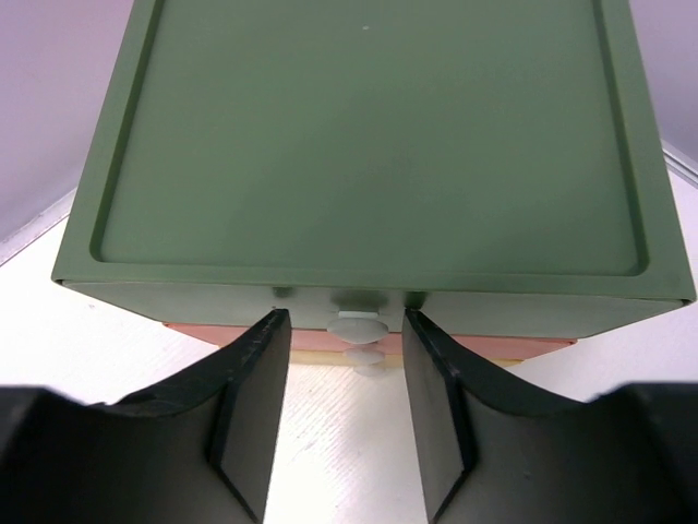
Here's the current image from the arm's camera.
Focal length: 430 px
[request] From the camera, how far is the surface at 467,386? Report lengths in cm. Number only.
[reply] 8.0
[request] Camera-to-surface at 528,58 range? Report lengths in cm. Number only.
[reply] 14.4
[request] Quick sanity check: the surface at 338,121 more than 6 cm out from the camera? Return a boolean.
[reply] true
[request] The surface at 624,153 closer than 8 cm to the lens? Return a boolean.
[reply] false
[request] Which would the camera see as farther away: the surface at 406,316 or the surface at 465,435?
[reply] surface at 406,316
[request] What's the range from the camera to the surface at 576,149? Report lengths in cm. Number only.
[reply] 13.1
